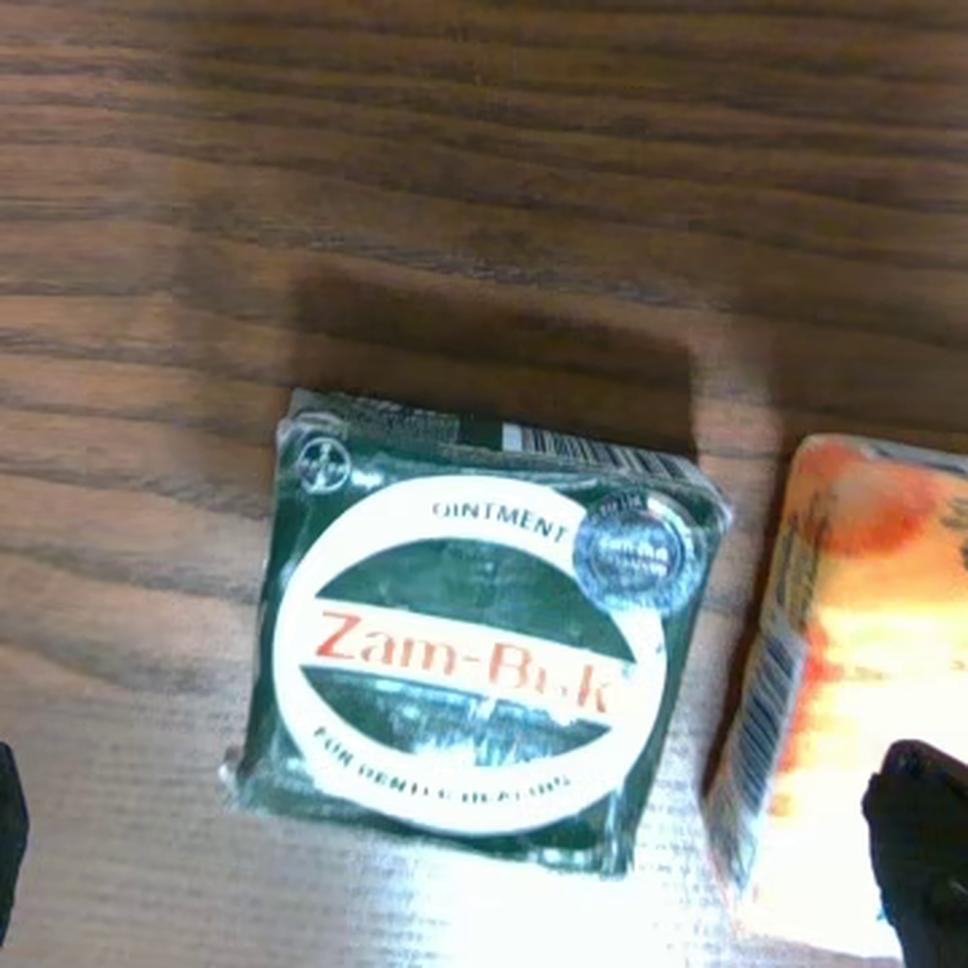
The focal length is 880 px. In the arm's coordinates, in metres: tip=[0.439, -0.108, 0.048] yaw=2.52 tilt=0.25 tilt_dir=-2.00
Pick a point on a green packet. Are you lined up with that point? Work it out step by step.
Green packet: pixel (493, 549)
Where the gripper would land: (439, 684)
Gap right in the picture ≈ 0.007 m
Gap up in the picture ≈ 0.020 m
Picture right, in the arm's axes = (cos(yaw), sin(yaw)) = (cos(2.52), sin(2.52)) = (-0.813, 0.582)
Picture up, in the arm's axes = (-sin(yaw), cos(yaw)) = (-0.582, -0.813)
Move = gap right * picture right + gap up * picture up = 0.007 * (-0.813, 0.582) + 0.020 * (-0.582, -0.813) = (-0.017, -0.012) m
Goal = tip + move = (0.439, -0.108) + (-0.017, -0.012) = (0.422, -0.120) m
Distance to move = sqrt((-0.017)^2 + (-0.012)^2) = 0.021 m
Lined up (within 0.02 m)? 0.021 >= 0.02, so no
